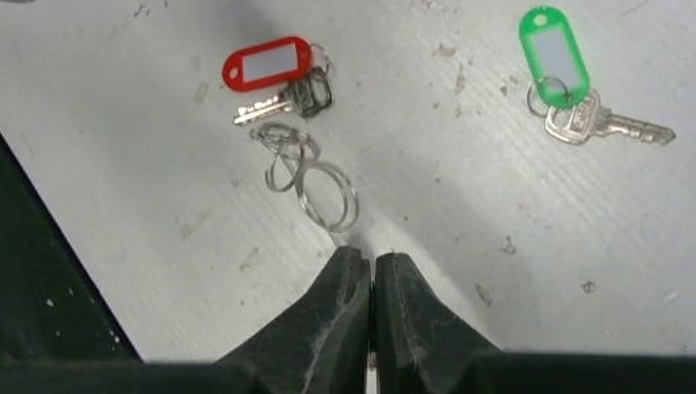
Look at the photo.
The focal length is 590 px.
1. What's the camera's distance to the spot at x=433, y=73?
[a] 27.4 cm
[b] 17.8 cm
a
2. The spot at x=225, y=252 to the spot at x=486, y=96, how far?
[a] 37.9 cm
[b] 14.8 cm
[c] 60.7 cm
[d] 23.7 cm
b
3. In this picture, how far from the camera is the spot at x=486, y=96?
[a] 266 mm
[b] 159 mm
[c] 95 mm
a
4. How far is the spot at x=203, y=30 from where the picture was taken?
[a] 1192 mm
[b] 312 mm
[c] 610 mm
b
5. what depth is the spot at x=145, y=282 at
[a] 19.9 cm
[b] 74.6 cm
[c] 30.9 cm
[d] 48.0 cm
c
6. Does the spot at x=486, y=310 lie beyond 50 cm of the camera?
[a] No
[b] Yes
a
